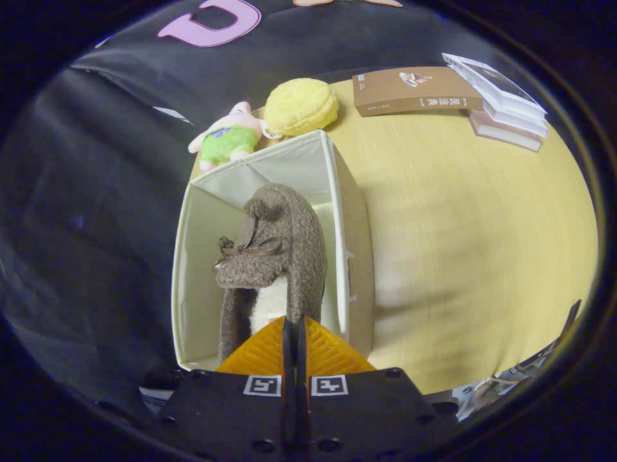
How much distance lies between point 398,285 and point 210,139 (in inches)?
19.61

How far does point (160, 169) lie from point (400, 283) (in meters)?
0.896

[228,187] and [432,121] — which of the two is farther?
[432,121]

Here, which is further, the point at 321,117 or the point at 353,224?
the point at 321,117

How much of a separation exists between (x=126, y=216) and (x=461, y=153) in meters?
0.933

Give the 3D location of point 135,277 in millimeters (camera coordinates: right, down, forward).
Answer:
(-586, 176, 524)

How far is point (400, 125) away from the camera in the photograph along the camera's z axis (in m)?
0.347

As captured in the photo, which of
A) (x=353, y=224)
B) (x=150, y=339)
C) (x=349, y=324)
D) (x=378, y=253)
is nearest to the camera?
(x=349, y=324)

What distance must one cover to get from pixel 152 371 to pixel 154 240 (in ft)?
1.886

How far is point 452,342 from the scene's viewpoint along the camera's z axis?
19.4 cm

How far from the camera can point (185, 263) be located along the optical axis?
8.79 inches

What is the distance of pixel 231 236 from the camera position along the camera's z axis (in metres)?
0.310

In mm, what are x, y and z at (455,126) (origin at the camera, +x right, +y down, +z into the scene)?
(301, -248, 296)

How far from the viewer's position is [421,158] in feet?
1.009

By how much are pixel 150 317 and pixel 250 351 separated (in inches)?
28.84

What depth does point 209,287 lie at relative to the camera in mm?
251

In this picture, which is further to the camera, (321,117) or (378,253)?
(321,117)

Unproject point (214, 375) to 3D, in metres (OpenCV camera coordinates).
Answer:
(-0.037, 0.067, 0.060)

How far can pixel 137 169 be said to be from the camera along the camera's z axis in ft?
1.837

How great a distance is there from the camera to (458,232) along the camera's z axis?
0.805ft

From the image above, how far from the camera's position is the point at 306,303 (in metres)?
0.134

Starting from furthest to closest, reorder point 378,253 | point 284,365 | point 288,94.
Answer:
point 288,94 > point 378,253 > point 284,365

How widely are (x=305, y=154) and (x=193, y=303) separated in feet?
0.782
